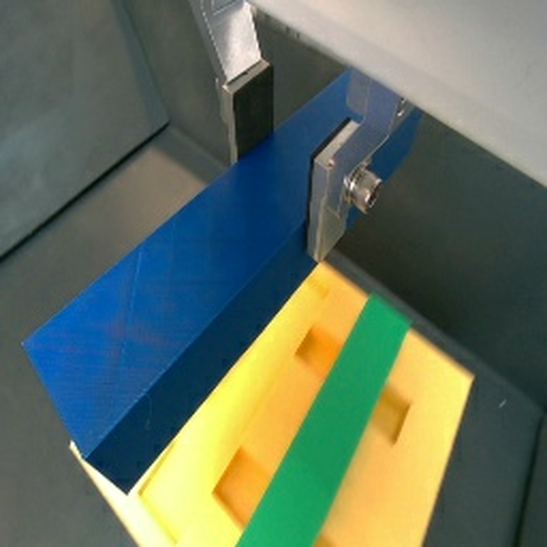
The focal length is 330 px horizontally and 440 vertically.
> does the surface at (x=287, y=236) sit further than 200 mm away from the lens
no
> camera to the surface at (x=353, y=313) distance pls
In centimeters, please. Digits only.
30.7
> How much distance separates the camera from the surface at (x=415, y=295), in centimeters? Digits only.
36.5
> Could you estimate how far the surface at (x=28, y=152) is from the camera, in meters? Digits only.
0.399
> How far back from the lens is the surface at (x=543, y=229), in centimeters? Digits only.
27.0
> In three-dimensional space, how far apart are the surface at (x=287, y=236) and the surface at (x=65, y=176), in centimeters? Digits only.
39.4
